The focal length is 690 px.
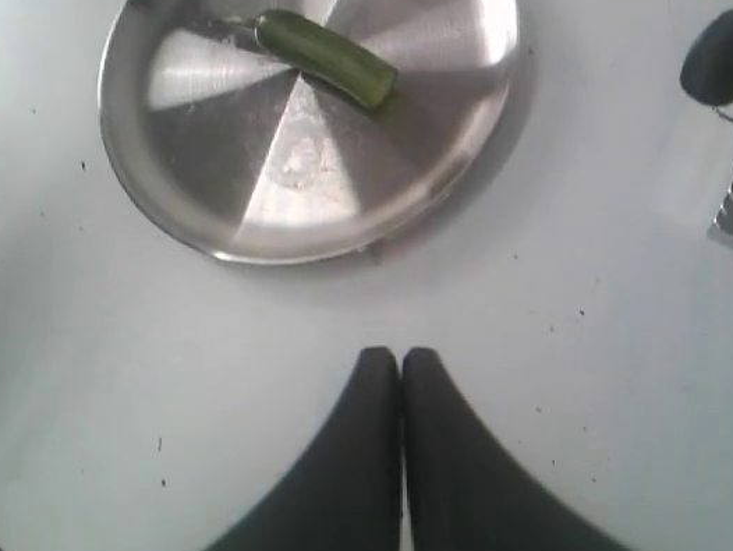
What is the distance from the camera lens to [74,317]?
1.371ft

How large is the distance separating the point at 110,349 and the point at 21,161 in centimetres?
15.5

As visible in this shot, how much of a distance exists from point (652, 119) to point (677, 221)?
0.061 meters

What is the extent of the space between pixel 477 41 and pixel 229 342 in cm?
23.1

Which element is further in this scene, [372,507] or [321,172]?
[321,172]

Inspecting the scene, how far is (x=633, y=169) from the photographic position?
0.369 m

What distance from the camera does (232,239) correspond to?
399mm

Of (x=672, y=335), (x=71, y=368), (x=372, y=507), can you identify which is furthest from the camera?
(x=71, y=368)

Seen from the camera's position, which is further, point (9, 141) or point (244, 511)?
point (9, 141)

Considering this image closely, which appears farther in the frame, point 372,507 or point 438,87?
point 438,87

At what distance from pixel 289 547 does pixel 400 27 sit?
1.316 feet

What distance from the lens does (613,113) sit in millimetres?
381

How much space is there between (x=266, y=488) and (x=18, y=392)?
6.43 inches

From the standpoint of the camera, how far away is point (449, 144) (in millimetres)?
393

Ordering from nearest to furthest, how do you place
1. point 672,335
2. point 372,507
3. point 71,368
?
point 372,507 → point 672,335 → point 71,368

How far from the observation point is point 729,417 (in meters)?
0.330

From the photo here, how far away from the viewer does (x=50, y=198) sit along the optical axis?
44.8cm

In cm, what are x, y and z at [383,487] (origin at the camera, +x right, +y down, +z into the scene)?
(0.2, 2.6, 8.8)

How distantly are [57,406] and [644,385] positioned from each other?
12.50 inches

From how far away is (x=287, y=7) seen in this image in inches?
17.63

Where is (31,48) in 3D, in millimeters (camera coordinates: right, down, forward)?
(-240, -163, 492)

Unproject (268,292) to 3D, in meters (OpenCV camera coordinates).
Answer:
(-0.056, 0.009, 0.394)

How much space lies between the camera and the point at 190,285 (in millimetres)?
407
